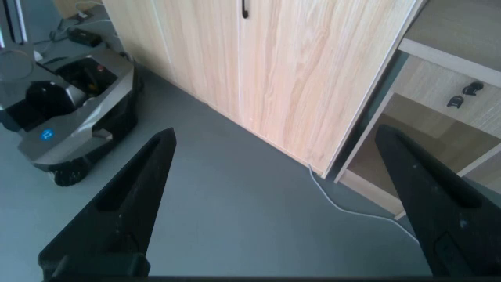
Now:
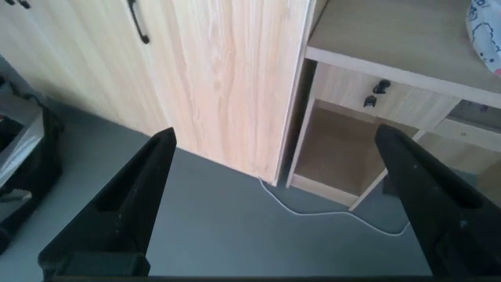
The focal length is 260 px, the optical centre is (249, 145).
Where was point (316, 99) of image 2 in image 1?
[395, 94]
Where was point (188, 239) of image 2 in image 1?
[234, 207]
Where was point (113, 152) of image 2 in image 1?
[180, 117]
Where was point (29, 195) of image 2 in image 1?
[110, 137]
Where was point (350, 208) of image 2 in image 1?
[396, 217]
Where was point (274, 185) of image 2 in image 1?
[323, 177]
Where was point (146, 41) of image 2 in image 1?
[246, 15]
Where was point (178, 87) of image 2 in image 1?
[260, 63]
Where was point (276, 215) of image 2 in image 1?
[320, 206]
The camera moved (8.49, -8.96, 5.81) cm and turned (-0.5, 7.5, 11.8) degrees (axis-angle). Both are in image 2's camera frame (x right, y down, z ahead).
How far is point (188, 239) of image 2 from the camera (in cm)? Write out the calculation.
Same point in image 1: (234, 207)
Lens distortion: small
Without the rotation = (234, 207) rotated by (0.5, -7.5, -11.8) degrees = (213, 211)
Shift in y = 211 - 239 = -28 px
Pixels from centre = 211 - 145 = 66 px
Depth = (focal length * move down - pixels from centre * move ahead) / shift = (260 * (-8.96) - 66 * 5.81) / (-28) = (-2329.6 - 383.46) / (-28) = -2713.06 / (-28) = 96.9 cm
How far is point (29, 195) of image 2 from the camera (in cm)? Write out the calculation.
Same point in image 1: (110, 137)
Lens distortion: small
Without the rotation = (110, 137) rotated by (0.5, -7.5, -11.8) degrees = (64, 169)
Shift in x = 64 - 29 = 35 px
Pixels from centre = 64 - 249 = -185 px
Depth = (focal length * move right - pixels from centre * move ahead) / shift = (260 * 8.49 - (-185) * 5.81) / 35 = (2207.4 - (-1074.85)) / 35 = 3282.25 / 35 = 93.8 cm
